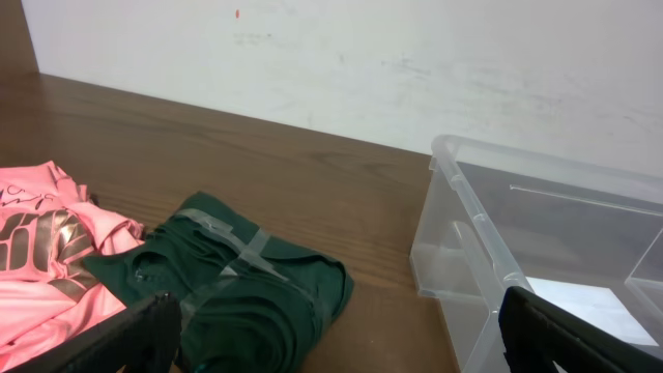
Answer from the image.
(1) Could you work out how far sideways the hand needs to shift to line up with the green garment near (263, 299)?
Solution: 0.044 metres left.
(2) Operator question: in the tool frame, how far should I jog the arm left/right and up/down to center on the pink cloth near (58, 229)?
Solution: 0.206 metres left; 0.066 metres down.
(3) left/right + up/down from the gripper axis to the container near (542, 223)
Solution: 0.229 metres right; 0.125 metres down.
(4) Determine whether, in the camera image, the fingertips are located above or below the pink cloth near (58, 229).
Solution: Below.
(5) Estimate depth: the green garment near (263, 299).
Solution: 0.216 metres.
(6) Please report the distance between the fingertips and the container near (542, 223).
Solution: 0.355 metres.
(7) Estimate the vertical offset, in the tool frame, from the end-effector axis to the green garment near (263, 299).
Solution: 0.088 metres down.
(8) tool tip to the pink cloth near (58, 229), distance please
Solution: 0.257 metres.
